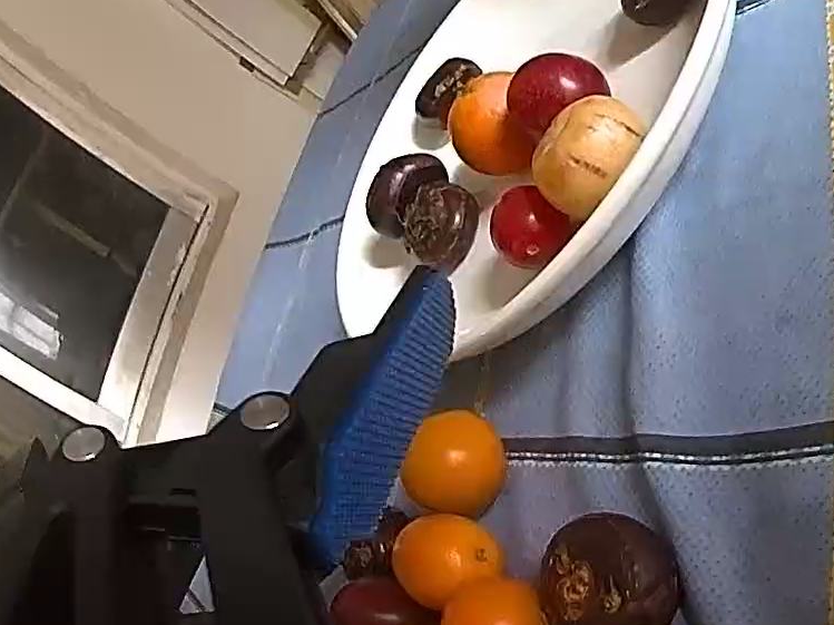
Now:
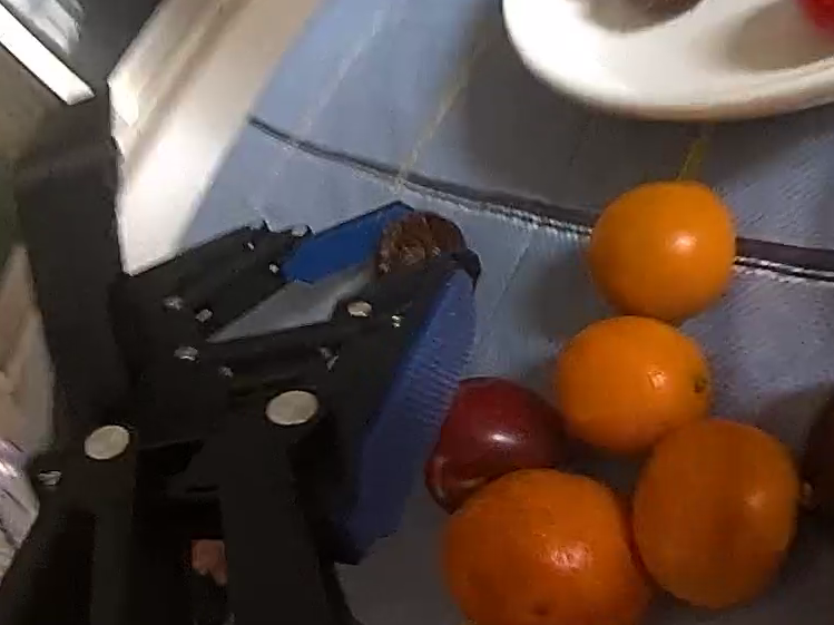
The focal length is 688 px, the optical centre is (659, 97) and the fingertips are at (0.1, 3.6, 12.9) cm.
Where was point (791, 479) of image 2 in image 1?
[535, 611]
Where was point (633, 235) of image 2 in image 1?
[417, 459]
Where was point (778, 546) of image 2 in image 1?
out of view
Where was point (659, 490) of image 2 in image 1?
out of view
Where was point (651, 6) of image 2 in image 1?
[433, 267]
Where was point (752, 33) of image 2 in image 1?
[497, 274]
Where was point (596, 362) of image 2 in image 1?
[408, 553]
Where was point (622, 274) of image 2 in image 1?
[420, 486]
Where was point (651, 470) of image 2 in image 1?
[445, 621]
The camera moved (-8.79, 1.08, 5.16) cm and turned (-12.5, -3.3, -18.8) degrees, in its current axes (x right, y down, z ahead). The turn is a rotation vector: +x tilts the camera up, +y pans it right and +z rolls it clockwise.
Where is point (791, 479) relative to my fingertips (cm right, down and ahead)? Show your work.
Match in image 1: (535, 611)
Lens distortion: too large to triangulate
Estimated depth ≈ 11.8 cm
Right of the camera ≈ 2.6 cm
Down from the camera ≈ 7.5 cm
From the fingertips = (right, down, depth) - fingertips = (2.6, 7.5, 11.8) - (0.1, 3.6, 12.9) = (2.5, 3.9, -1.1) cm
Is that point where the fingertips would close? no
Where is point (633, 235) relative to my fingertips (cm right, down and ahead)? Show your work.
Match in image 1: (417, 459)
Lens distortion: too large to triangulate
Estimated depth ≈ 16.5 cm
Right of the camera = (x - centre x) * depth / focal length = (633 - 659) * 16.5 / 688 = -0.6 cm
Down from the camera = (y - centre y) * depth / focal length = (235 - 97) * 16.5 / 688 = 3.3 cm
From the fingertips = (right, down, depth) - fingertips = (-0.6, 3.3, 16.5) - (0.1, 3.6, 12.9) = (-0.7, -0.3, 3.6) cm
Is that point where the fingertips would close? no
